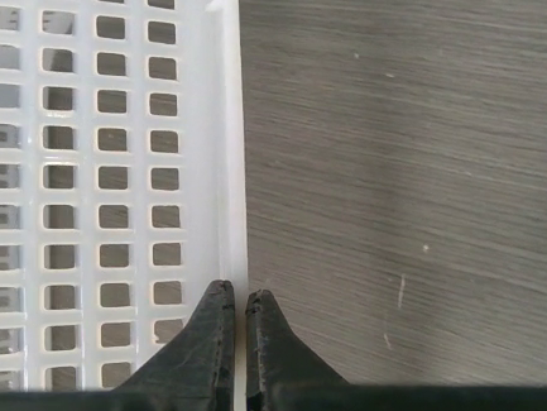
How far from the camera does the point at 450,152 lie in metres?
0.275

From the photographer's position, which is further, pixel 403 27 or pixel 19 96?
pixel 403 27

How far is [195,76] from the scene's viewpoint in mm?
164

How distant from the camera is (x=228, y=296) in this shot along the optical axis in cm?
13.1

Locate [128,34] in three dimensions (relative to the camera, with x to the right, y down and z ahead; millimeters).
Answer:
(-44, -51, 165)

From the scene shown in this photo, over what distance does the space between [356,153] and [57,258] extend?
0.175 m

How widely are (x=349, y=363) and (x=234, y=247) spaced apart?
16.3 cm

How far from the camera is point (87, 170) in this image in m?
0.163

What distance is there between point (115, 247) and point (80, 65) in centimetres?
5.5

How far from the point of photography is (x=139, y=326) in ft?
0.536

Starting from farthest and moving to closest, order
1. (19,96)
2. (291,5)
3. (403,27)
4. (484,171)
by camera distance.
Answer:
(291,5) > (403,27) > (484,171) > (19,96)

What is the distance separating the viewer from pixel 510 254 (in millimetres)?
260

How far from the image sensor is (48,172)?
16.3 cm

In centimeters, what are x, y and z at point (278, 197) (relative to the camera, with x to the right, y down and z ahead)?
(0.3, -0.4, 30.7)

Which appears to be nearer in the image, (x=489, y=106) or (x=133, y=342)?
(x=133, y=342)

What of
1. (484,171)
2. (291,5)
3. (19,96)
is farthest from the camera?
(291,5)

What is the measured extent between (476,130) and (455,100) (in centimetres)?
1.9

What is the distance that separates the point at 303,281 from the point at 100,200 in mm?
156

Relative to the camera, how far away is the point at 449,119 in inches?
10.90

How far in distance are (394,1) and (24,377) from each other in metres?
0.249

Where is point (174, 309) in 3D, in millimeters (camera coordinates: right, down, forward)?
(-30, 31, 163)

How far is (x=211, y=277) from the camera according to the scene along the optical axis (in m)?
0.159
